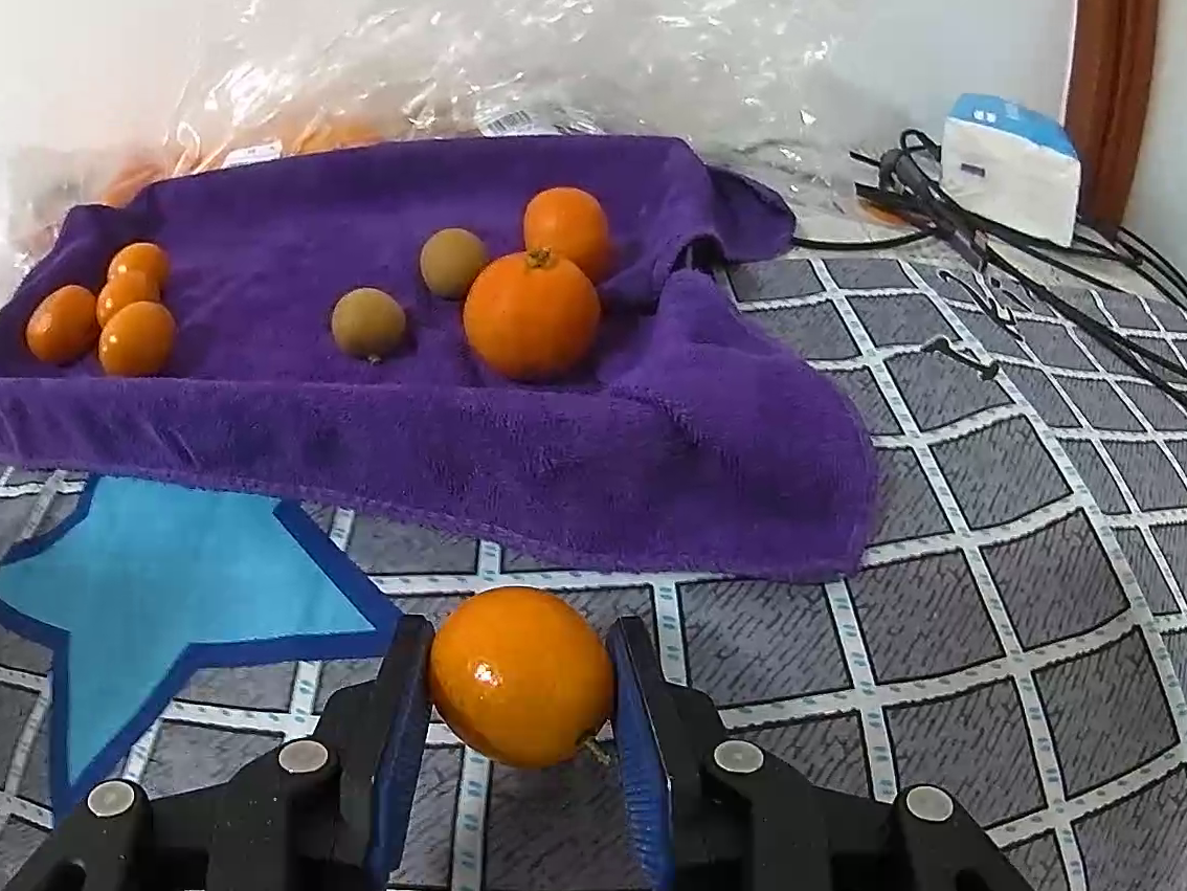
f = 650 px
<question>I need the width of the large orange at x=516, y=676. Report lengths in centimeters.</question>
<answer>3.1</answer>
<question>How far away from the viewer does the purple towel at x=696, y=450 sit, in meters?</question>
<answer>0.140</answer>
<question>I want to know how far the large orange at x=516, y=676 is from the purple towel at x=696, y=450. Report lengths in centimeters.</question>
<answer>6.8</answer>
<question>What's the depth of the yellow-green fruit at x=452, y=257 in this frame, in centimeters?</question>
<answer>23.2</answer>
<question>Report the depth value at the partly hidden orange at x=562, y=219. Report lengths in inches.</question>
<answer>8.5</answer>
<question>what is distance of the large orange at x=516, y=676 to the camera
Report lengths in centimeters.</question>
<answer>9.9</answer>
